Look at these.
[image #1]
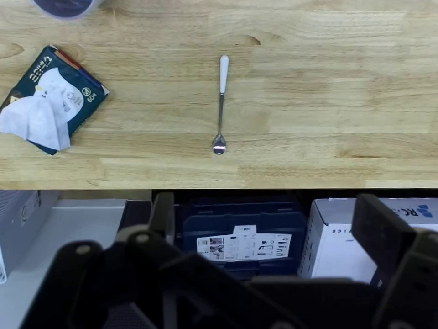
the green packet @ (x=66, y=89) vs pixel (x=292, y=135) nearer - the green packet @ (x=66, y=89)
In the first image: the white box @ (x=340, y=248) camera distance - 39 in
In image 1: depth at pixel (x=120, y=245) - 5 in
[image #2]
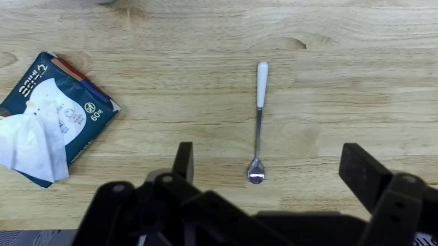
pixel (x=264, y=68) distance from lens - 14 in
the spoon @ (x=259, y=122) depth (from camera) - 15 in
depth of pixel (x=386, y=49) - 14 in
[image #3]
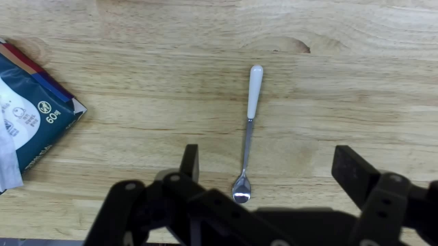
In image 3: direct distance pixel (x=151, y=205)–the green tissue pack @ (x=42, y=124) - 9 in
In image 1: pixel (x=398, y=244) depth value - 5 in
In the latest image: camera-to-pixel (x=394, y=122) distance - 12 in
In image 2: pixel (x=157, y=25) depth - 13 in
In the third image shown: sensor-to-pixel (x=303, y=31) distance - 10 in
